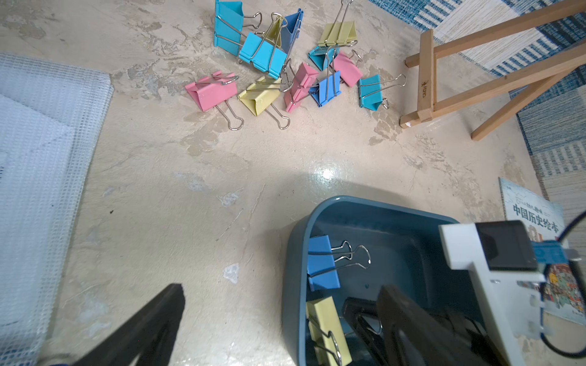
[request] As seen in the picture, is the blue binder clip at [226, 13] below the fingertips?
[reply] No.
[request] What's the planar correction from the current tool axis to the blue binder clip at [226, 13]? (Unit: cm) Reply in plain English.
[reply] In the end effector's frame, pointing the fingers straight at the blue binder clip at [226, 13] calls for a shift of 6 centimetres to the left and 14 centimetres up.
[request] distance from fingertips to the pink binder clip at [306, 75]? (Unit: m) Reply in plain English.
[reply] Distance from the claw tips to the pink binder clip at [306, 75] is estimated at 0.22 metres.
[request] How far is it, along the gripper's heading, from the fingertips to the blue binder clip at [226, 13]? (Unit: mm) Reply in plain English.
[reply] Along the gripper's pointing direction, the blue binder clip at [226, 13] lies ahead of the fingertips by 220 millimetres.
